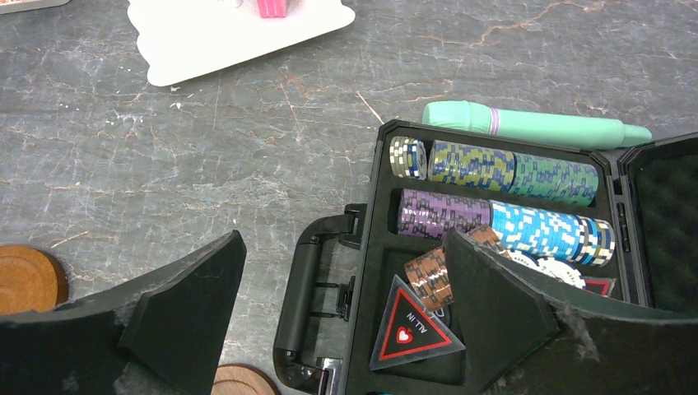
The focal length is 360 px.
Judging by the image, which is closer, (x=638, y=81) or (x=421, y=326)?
(x=421, y=326)

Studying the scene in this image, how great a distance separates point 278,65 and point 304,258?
0.242m

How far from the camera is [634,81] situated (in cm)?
41.7

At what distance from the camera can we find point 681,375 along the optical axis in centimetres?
4.8

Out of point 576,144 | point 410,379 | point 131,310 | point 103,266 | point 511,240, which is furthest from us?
point 576,144

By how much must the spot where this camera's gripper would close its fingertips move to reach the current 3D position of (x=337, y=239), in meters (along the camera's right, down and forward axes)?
(-0.008, 0.021, 0.186)

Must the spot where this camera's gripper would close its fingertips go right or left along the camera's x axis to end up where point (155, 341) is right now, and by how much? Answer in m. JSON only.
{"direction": "left", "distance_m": 0.042}

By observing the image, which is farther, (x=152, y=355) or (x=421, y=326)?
(x=421, y=326)

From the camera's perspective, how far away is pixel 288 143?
377 mm

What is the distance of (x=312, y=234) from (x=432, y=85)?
0.749 feet

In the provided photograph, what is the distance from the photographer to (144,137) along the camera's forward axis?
14.91 inches

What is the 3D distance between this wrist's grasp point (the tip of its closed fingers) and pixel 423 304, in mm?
143

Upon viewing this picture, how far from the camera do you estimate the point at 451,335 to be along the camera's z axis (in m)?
0.256

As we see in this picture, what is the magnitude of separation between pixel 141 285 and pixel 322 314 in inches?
8.73

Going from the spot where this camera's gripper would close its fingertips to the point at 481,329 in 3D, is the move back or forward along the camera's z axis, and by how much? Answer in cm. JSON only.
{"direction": "back", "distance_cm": 4.0}

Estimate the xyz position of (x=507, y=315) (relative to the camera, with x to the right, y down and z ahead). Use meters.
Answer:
(0.041, 0.030, 0.091)

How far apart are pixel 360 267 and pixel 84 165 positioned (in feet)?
1.016

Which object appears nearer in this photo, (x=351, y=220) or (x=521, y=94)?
(x=351, y=220)

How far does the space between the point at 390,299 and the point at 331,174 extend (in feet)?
0.485

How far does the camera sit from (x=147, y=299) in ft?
0.255

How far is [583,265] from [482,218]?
0.089 m

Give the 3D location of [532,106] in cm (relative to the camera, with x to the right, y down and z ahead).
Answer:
(20.9, -10.4, 40.0)

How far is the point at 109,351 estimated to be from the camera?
0.212ft

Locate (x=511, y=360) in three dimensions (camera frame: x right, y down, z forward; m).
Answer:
(0.041, 0.041, 0.089)

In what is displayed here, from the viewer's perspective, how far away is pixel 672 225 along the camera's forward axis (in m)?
0.279

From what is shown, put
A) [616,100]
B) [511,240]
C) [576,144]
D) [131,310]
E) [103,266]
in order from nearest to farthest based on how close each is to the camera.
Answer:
[131,310], [511,240], [103,266], [576,144], [616,100]

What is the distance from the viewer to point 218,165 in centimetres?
36.7
